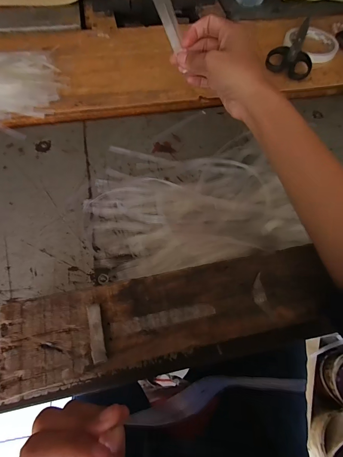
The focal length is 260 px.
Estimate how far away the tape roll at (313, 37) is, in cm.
49.1
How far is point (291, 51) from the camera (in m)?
0.463
